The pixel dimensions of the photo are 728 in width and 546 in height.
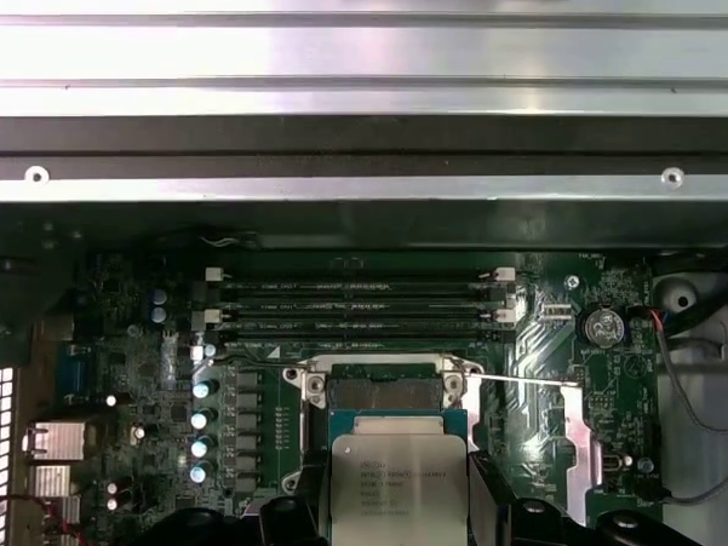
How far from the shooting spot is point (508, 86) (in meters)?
0.279

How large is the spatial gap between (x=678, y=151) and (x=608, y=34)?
0.227m

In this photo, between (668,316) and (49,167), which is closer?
(49,167)

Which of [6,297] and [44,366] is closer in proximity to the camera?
[6,297]

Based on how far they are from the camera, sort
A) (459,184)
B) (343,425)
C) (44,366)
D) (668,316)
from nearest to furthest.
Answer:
(459,184) < (343,425) < (44,366) < (668,316)

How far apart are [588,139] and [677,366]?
220 mm

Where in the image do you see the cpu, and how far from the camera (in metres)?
(399,496), 0.146 metres

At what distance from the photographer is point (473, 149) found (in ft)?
0.335

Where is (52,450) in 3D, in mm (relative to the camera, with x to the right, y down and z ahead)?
(-140, 80, 215)

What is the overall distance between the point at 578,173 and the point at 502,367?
16.2cm

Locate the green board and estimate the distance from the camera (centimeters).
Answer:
[546, 345], 24.7 centimeters

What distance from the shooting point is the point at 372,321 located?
247 millimetres

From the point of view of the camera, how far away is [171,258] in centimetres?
25.2

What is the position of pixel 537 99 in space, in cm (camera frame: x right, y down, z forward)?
(10.1, -10.1, 27.8)

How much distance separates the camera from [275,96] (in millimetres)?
279

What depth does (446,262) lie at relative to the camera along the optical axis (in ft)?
0.817

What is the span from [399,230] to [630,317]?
0.445 feet

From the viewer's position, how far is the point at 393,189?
0.333ft

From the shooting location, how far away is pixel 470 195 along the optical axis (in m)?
0.102
